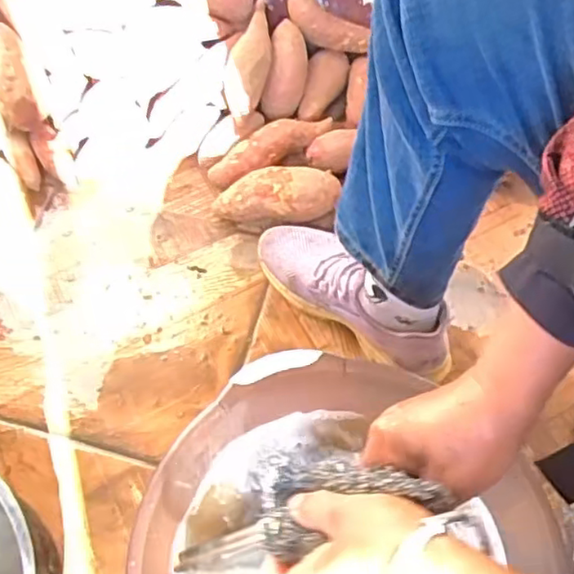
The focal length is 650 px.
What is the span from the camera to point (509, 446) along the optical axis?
35.7 cm

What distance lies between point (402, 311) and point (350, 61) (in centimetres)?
41.5

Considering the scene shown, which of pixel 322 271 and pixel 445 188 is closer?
pixel 445 188

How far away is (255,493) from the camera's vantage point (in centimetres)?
60.8

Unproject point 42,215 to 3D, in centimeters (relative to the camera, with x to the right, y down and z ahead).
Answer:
(-30.9, -9.0, 82.7)

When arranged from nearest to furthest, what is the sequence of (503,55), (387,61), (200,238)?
(503,55), (387,61), (200,238)

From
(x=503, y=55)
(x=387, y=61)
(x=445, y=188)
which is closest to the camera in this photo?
(x=503, y=55)

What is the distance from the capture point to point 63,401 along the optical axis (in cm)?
71.0

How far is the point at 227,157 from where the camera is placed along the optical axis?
0.815 m

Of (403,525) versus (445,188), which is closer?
(403,525)

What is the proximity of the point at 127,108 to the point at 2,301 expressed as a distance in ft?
0.984

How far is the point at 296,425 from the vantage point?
62.9 cm

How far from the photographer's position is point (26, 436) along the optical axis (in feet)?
2.269

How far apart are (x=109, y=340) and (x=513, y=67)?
1.734 ft

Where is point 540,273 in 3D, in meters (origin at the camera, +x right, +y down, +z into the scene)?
(0.128, -0.007, 0.332)

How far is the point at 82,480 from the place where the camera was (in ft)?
2.175

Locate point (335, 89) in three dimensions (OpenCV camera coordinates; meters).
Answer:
(0.066, -0.265, 0.885)

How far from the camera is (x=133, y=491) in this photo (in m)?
0.662

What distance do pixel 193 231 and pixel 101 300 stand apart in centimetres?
14.3

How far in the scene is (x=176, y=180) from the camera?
0.853m

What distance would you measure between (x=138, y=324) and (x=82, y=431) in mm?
134

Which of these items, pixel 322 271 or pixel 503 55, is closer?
pixel 503 55

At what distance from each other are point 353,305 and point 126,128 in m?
0.410
